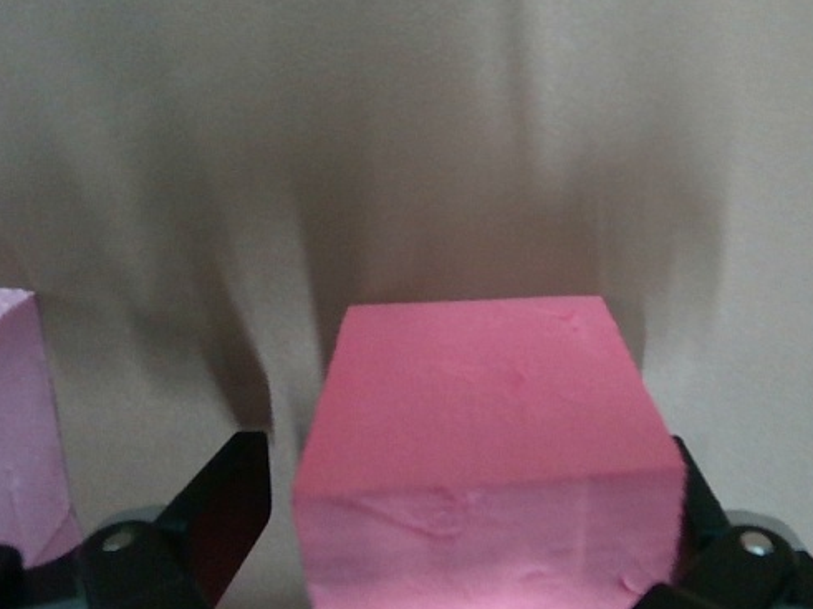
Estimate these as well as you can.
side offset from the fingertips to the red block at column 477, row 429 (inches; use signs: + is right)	0.3
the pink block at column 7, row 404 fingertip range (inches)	4.0
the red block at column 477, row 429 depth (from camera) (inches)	4.2
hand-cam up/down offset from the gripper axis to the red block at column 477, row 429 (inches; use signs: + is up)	1.3
